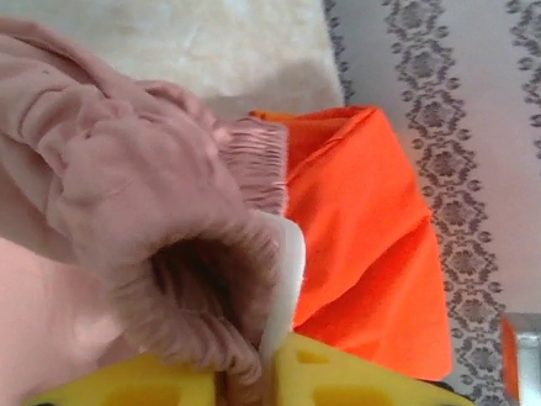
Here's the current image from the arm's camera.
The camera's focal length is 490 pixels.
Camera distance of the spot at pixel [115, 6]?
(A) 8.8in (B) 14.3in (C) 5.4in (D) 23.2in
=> B
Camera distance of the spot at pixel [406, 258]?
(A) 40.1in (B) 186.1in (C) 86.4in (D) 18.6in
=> D
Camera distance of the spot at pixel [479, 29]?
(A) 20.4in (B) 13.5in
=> A
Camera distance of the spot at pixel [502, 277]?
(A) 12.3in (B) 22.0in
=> B
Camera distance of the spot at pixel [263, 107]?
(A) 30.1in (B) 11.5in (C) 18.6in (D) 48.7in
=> C
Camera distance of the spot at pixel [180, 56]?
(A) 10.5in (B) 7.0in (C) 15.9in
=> C
